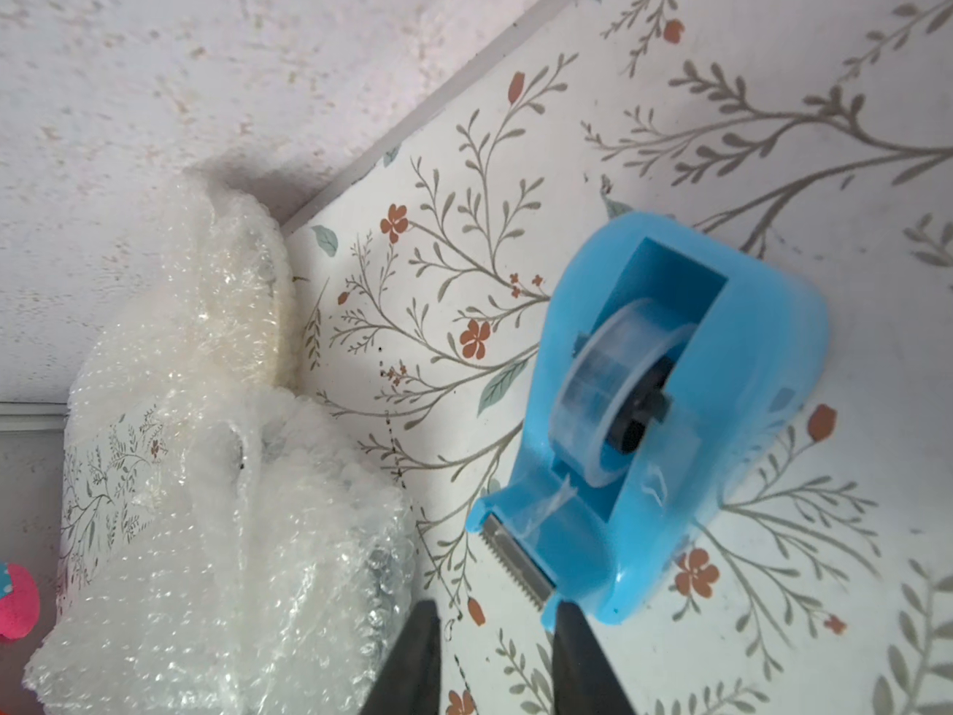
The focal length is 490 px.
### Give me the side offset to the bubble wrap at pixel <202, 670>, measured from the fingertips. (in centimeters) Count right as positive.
-11.0

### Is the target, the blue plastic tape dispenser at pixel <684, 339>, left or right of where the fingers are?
right

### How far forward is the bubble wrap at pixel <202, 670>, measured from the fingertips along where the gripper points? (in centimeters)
5.0

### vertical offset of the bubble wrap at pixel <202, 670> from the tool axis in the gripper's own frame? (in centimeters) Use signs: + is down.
9.1

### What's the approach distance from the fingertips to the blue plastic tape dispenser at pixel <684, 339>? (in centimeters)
3.4

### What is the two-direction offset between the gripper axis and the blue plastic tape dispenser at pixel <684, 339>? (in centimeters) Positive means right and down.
4.0, -4.3

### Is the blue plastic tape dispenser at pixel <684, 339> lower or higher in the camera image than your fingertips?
higher

